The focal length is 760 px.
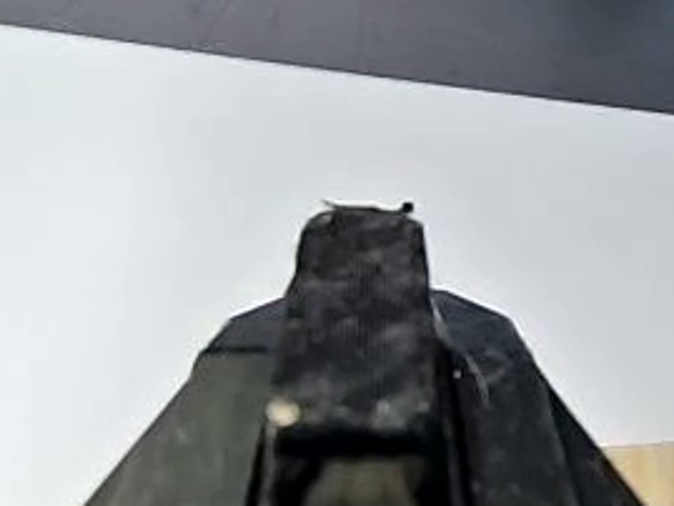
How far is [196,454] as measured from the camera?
65 mm

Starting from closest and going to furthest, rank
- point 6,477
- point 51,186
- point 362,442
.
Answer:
1. point 362,442
2. point 6,477
3. point 51,186

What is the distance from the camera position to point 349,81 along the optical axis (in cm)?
44.2

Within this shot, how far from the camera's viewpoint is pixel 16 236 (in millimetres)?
296

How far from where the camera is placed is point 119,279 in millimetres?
279

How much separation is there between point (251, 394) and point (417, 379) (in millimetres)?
17

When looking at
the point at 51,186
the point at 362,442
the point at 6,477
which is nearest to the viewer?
the point at 362,442

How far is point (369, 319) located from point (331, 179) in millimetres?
283

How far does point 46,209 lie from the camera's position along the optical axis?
31.2 cm

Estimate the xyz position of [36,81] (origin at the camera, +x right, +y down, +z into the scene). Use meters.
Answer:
(-0.152, -0.087, 0.402)

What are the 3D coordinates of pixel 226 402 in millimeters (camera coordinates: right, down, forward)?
(-10, 14, 70)

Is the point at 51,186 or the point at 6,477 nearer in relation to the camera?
the point at 6,477

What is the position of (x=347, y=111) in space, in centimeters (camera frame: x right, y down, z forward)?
(0.6, -7.6, 41.1)

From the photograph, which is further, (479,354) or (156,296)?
(156,296)

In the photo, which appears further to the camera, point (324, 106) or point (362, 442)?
point (324, 106)

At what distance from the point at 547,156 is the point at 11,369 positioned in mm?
270

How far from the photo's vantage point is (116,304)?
0.269 meters

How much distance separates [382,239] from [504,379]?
1.9 centimetres

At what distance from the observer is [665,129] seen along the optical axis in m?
0.428

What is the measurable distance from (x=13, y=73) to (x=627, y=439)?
345 mm

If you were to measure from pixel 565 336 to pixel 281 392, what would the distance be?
0.230 m

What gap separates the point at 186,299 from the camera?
0.272 m

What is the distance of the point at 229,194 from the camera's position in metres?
0.332
